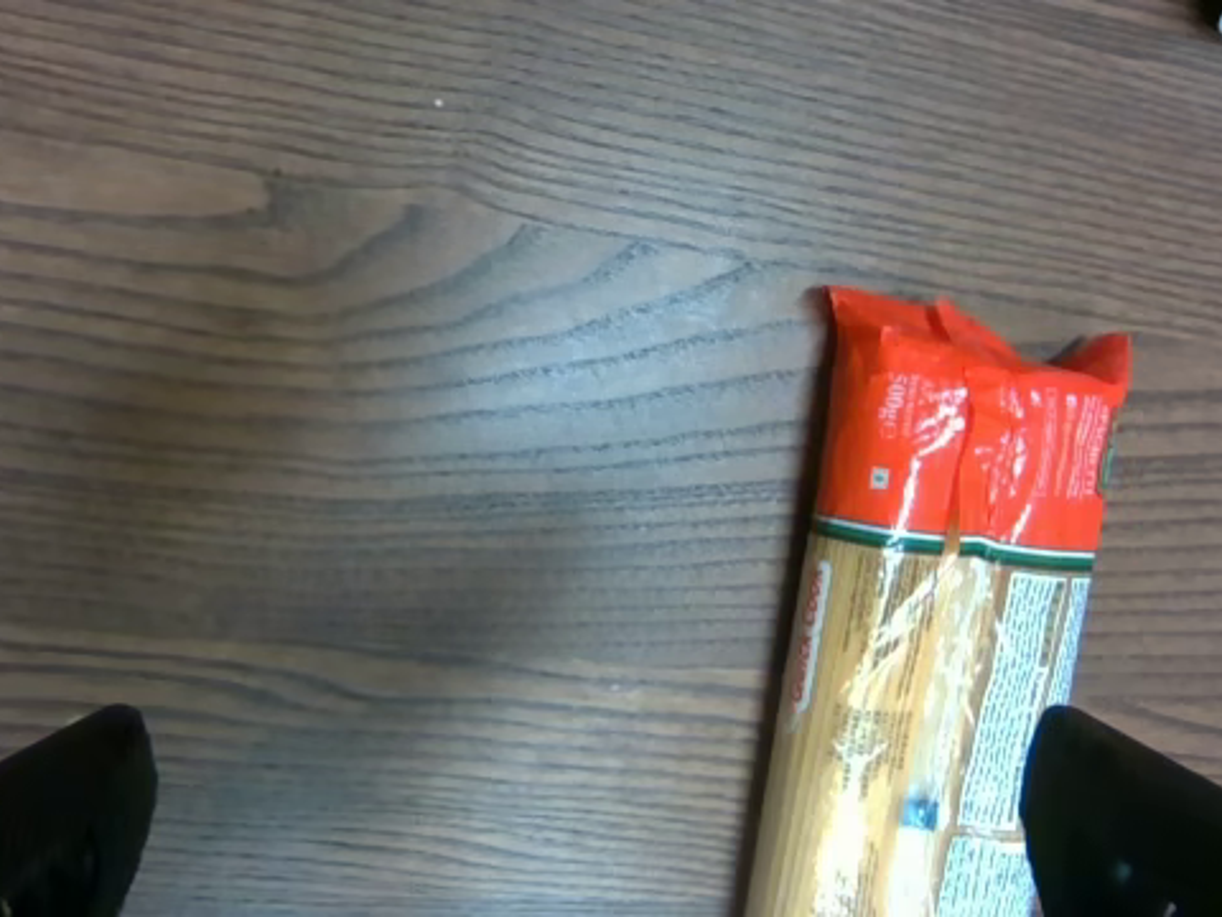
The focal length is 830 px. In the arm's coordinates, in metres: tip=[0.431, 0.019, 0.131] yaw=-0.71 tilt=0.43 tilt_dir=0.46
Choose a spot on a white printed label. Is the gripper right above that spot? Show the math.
White printed label: pixel (1011, 709)
Going straight down, the gripper lands at: (484, 551)
Error right in the image ≈ 0.143 m
Error up in the image ≈ -0.041 m
Image right, in the arm's axes = (cos(yaw), sin(yaw)) = (cos(-0.71), sin(-0.71)) = (0.758, -0.652)
Image up, in the arm's axes = (-sin(yaw), cos(yaw)) = (0.652, 0.758)
Move = error right × image right + error up × image up = 0.143 × (0.758, -0.652) + (-0.041) × (0.652, 0.758) = (0.082, -0.124) m
Target = tip + move = (0.431, 0.019) + (0.082, -0.124) = (0.513, -0.105) m
Length of the move = √(0.082² + (-0.124)²) = 0.149 m
Lined up (within 0.02 m)? 0.149 ≥ 0.02, so no
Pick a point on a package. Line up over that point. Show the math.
Package: pixel (966, 454)
Going straight down, the gripper lands at: (484, 551)
Error right in the image ≈ 0.126 m
Error up in the image ≈ 0.029 m
Image right, in the arm's axes = (cos(yaw), sin(yaw)) = (cos(-0.71), sin(-0.71)) = (0.758, -0.652)
Image up, in the arm's axes = (-sin(yaw), cos(yaw)) = (0.652, 0.758)
Move = error right × image right + error up × image up = 0.126 × (0.758, -0.652) + 0.029 × (0.652, 0.758) = (0.114, -0.060) m
Target = tip + move = (0.431, 0.019) + (0.114, -0.060) = (0.545, -0.041) m
Length of the move = √(0.114² + (-0.060)²) = 0.129 m
Lined up before moving (within 0.02 m)? 0.129 ≥ 0.02, so no
